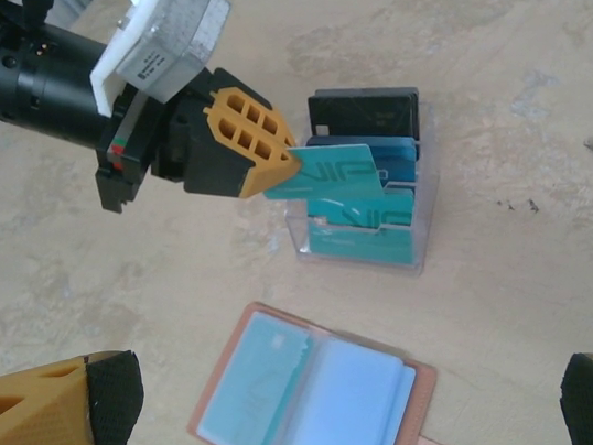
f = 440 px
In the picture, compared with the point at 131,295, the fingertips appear lower.
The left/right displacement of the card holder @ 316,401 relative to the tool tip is 2 centimeters left.
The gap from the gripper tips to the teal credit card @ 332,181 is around 20 centimeters.
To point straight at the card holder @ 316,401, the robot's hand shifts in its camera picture down.
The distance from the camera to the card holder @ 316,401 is 30 centimeters.
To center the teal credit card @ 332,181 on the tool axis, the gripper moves 1 centimeter left and 4 centimeters down.
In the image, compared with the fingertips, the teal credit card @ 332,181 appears higher.
